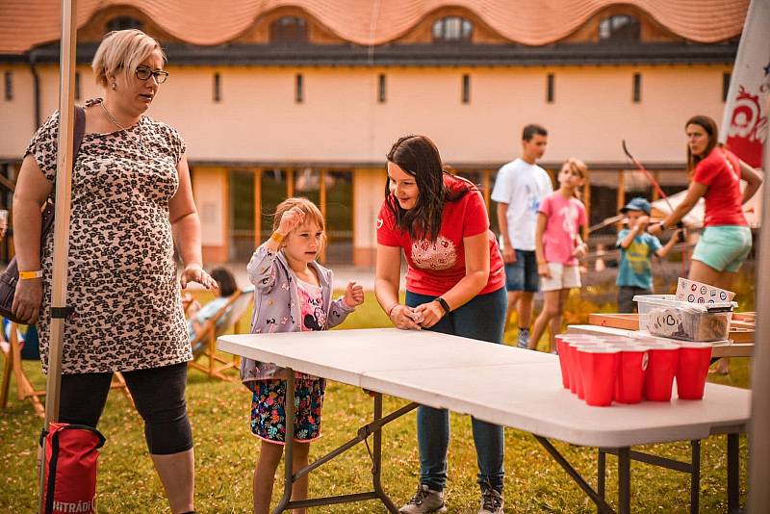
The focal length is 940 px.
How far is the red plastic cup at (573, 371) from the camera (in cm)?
207.8
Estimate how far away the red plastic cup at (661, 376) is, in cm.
193.3
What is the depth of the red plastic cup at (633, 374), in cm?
189.8
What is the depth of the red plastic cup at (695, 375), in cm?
197.8
